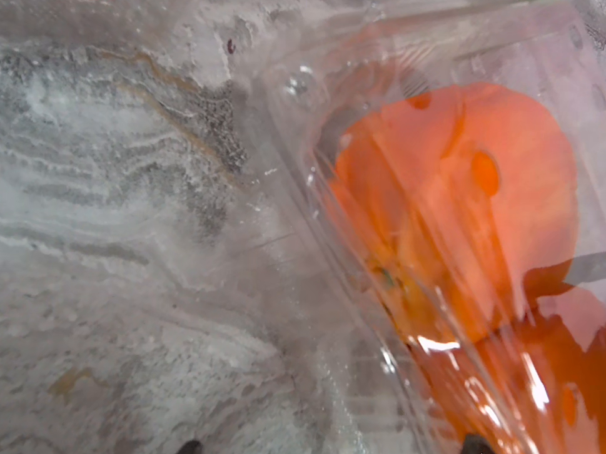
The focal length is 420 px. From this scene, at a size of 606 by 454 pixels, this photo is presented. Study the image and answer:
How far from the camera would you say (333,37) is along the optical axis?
0.567ft

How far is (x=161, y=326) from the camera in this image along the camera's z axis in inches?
4.74

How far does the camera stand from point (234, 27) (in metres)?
0.150

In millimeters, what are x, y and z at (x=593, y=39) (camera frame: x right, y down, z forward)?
(230, -139, 312)

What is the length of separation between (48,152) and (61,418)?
2.46 inches

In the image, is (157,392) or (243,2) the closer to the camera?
(157,392)

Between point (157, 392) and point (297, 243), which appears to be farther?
point (297, 243)

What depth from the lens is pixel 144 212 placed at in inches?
4.87

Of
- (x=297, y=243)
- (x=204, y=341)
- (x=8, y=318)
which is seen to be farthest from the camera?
(x=297, y=243)

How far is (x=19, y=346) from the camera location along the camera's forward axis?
0.105 metres

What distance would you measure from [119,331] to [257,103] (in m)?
0.081

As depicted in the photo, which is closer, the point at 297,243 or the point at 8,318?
the point at 8,318

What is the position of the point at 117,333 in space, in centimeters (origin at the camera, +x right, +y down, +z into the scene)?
(-4.8, 2.6, 11.5)

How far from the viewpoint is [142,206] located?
0.124 m

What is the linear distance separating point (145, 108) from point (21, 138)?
1.27 inches

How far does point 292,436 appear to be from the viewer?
0.133 meters

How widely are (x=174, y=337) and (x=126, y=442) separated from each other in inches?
1.02

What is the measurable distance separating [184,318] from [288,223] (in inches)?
1.76

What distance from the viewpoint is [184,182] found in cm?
13.1

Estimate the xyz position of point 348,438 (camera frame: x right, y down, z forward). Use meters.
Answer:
(0.016, 0.066, 0.142)

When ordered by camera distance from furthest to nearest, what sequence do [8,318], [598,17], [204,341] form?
[598,17] → [204,341] → [8,318]

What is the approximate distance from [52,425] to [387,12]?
0.627ft

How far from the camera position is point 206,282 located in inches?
5.07
